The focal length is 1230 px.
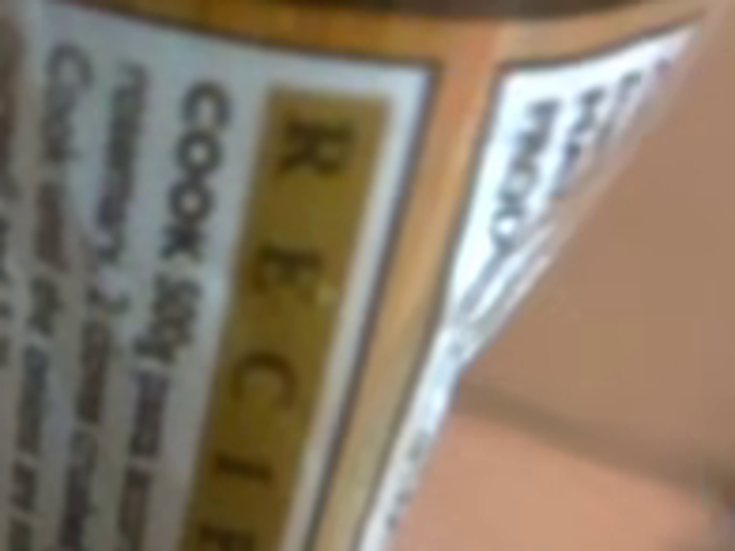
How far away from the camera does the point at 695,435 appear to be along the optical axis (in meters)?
0.777

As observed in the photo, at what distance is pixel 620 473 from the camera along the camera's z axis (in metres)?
0.814

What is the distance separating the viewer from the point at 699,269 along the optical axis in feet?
2.282

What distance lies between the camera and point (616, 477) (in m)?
0.818

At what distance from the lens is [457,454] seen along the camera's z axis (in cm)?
79.9

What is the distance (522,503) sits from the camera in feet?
2.581

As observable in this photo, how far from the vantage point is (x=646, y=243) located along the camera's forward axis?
69.1 centimetres
